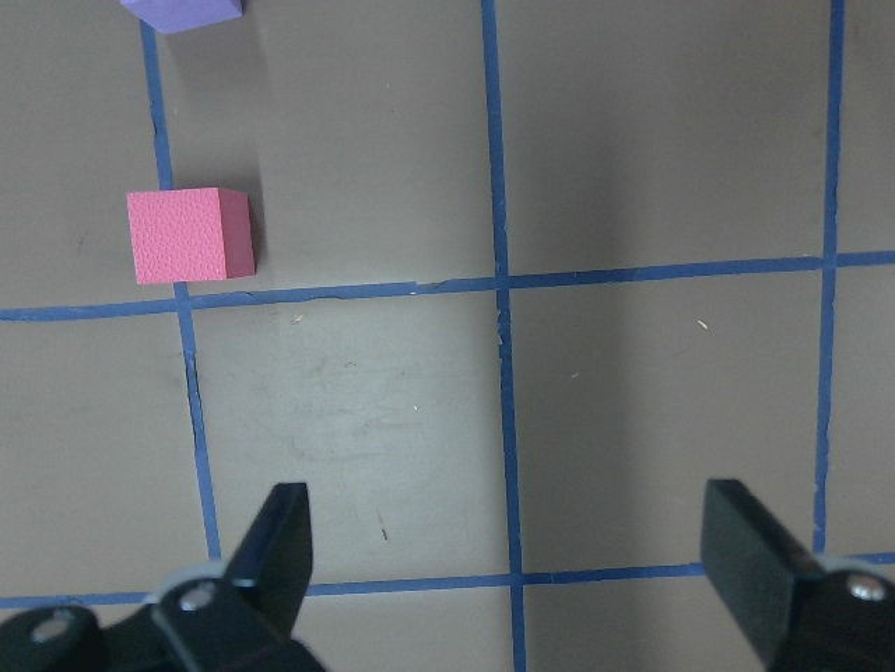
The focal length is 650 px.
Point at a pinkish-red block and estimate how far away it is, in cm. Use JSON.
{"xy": [190, 234], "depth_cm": 42.2}
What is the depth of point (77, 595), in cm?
53.1
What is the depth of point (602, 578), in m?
0.523
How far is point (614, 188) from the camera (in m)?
0.471
